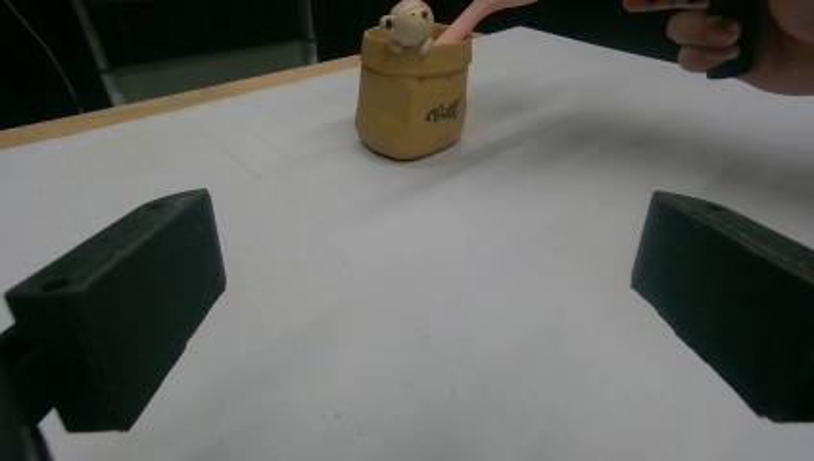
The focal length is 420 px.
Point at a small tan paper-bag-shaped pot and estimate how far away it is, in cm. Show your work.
Location: (411, 110)
Opposite edges: (359, 90), (466, 101)
Size in pixels = sqrt((466 - 359)**2 + (101 - 90)**2) = 108 px
True size ~ 7.6 cm
Depth = focal length * true size / size in pixels = 420 * 7.6 / 108 = 29.6 cm
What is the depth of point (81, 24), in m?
1.233
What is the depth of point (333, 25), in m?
1.736
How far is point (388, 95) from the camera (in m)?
0.272
